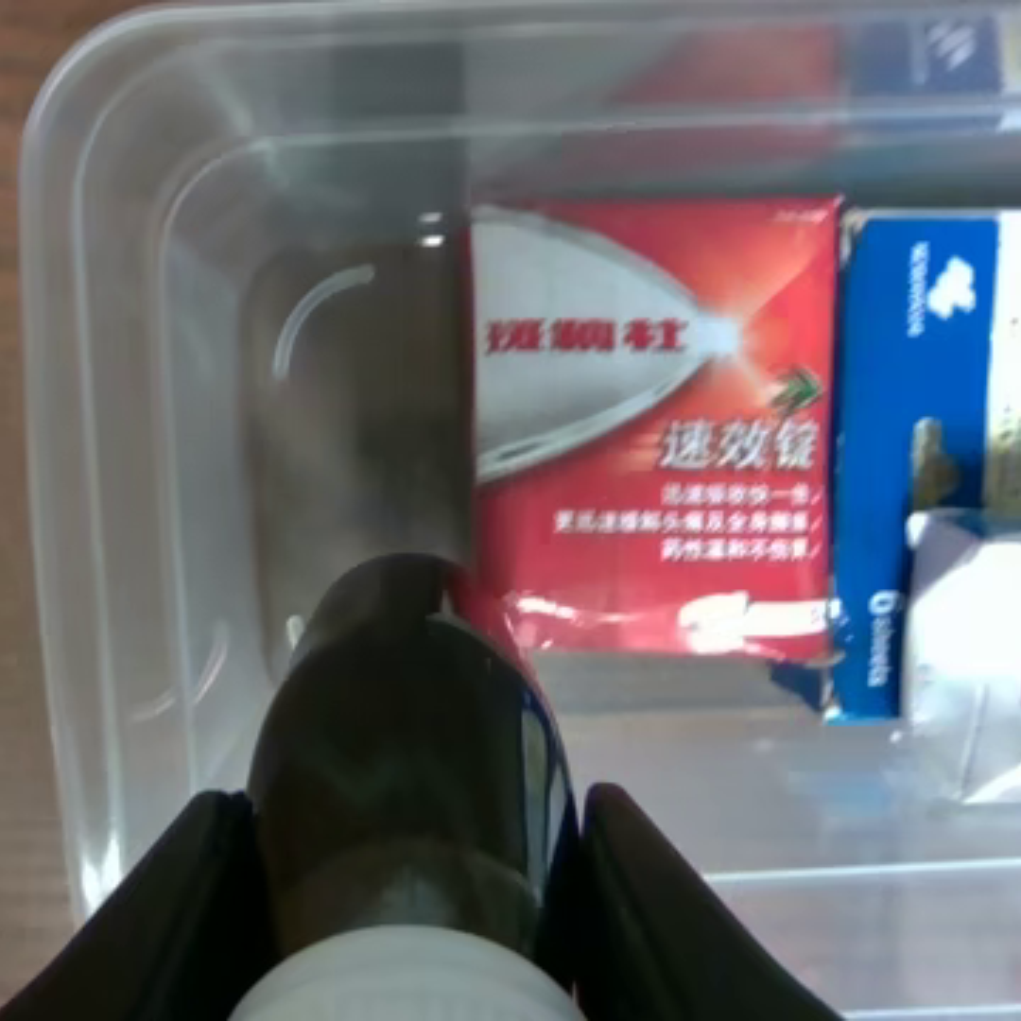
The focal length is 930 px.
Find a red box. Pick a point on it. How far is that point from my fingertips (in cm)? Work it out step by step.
Where the fingertips would meet: at (378, 838), depth ≈ 9.5 cm
Red box: at (653, 302), depth ≈ 16.8 cm
Forward = object depth − fingertip depth = 16.8 − 9.5 = 7.3 cm
Right of the fingertips ≈ 5.0 cm
Down from the fingertips ≈ -7.2 cm
Total distance = √(forward² + right² + down²) = √(7.3² + 5.0² + (-7.2)²) = 11.4 cm
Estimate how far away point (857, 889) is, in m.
0.217
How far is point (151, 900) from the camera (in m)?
0.071
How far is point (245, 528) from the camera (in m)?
0.208
